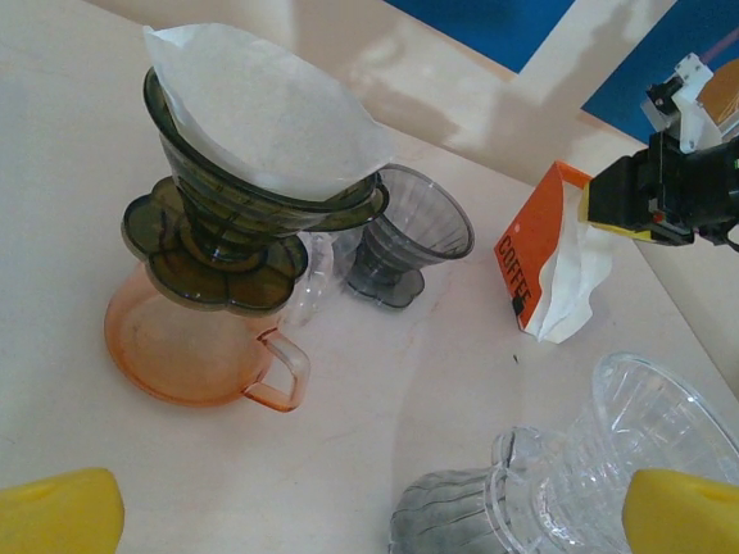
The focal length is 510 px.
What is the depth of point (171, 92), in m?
0.186
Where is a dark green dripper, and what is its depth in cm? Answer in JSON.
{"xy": [263, 194], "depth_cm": 19.1}
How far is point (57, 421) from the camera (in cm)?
26.1
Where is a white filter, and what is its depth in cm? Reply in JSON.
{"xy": [263, 109], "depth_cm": 21.5}
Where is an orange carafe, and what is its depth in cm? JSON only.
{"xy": [193, 353], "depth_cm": 29.3}
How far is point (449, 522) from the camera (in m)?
0.273
